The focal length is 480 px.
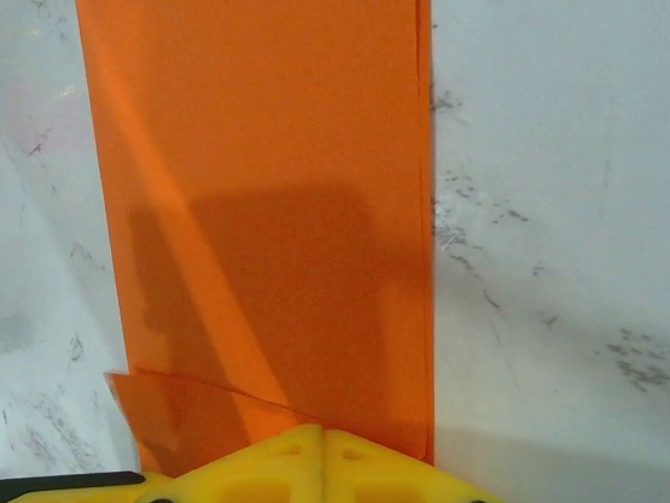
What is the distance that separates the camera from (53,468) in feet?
0.652

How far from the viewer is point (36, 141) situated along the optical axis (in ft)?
0.522

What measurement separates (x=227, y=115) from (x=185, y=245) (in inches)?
1.32

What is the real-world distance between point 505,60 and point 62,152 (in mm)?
138

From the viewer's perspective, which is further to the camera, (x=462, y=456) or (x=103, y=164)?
(x=103, y=164)

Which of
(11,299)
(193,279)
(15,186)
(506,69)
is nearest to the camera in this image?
(506,69)

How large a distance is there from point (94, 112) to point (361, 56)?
0.090 metres

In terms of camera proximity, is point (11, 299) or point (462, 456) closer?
point (462, 456)

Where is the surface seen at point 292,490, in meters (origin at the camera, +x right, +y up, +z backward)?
(-0.006, -0.034, -0.066)

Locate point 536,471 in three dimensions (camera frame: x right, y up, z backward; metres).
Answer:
(0.029, -0.032, -0.067)

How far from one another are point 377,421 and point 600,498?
0.035 metres

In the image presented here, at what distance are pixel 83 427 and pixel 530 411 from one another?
165mm

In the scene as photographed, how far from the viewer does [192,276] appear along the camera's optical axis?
0.113 m

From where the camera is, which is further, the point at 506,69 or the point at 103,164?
the point at 103,164

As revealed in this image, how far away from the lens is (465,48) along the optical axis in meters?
0.066

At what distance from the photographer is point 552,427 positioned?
6.5 cm

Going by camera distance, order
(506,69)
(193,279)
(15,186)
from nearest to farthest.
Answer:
(506,69)
(193,279)
(15,186)

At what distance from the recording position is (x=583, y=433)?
0.206ft

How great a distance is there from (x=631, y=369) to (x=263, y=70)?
75mm

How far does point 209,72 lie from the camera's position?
0.098 metres

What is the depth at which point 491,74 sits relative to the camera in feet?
0.211

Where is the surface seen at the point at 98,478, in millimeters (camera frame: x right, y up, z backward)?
(-59, -57, -114)

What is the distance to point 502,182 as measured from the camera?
0.065 metres
